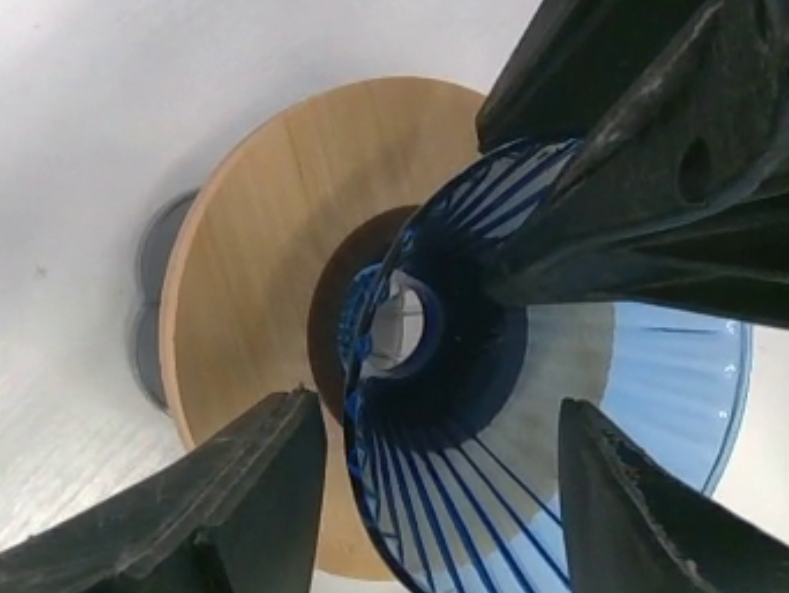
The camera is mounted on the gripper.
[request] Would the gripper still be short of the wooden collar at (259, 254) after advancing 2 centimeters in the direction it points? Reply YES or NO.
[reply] YES
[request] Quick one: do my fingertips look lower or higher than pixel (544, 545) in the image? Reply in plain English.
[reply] The fingertips are higher in the image.
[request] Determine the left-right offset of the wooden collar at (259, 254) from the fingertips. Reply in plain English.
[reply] The arm's lateral step to align the jaws with the wooden collar at (259, 254) is 3.9 centimeters left.
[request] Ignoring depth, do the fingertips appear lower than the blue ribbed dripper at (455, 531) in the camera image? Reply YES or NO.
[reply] NO.
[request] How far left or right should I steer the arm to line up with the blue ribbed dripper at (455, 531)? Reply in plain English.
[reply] The horizontal offset in the image from the tool tip to the blue ribbed dripper at (455, 531) is 0.3 centimeters right.
